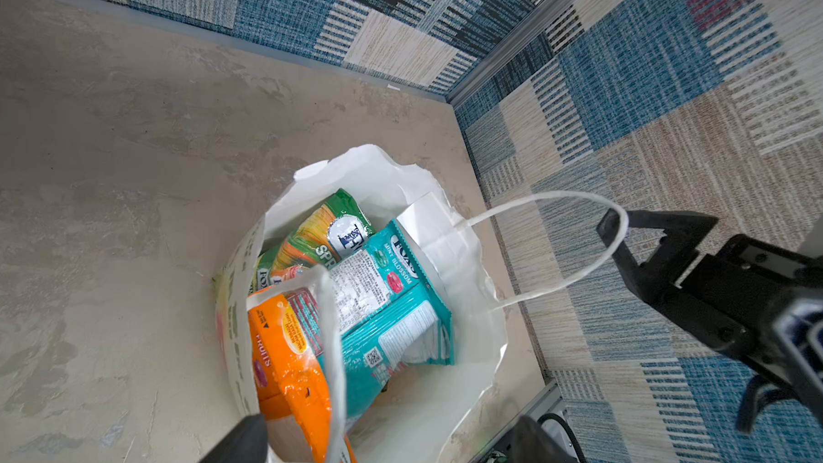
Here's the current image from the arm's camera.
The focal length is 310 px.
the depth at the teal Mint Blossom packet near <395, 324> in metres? 0.286 m
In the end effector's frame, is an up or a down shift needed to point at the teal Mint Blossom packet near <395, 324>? down
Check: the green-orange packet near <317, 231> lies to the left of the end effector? yes
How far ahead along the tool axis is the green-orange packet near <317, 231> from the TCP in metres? 0.195 m
